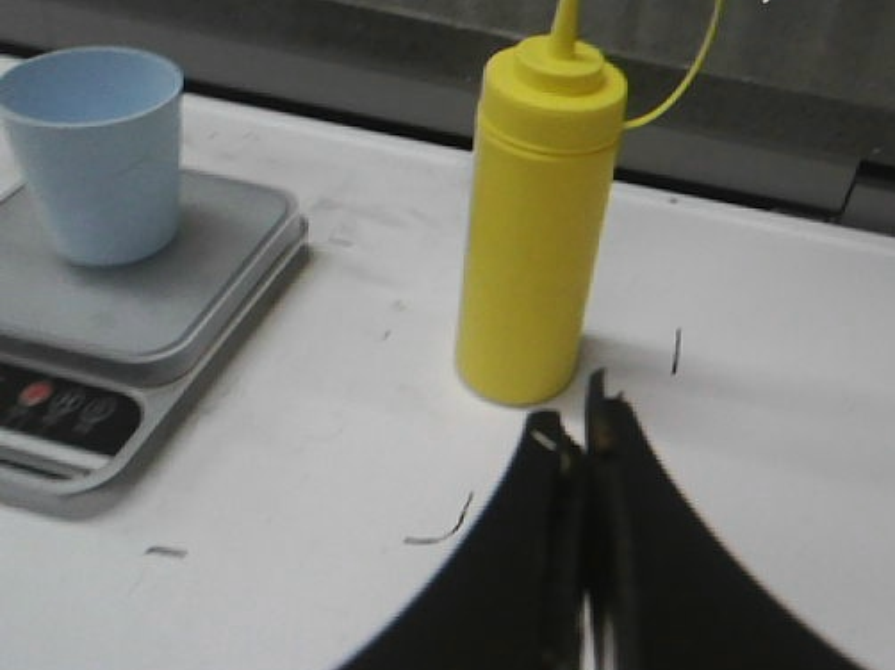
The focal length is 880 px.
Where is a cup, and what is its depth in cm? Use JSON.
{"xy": [98, 154], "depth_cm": 37.8}
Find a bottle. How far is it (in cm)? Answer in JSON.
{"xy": [530, 218], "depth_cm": 37.1}
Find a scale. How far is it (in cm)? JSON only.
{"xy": [145, 318], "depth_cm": 40.1}
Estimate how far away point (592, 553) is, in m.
0.10
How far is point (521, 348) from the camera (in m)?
0.41
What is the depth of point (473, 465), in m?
0.40
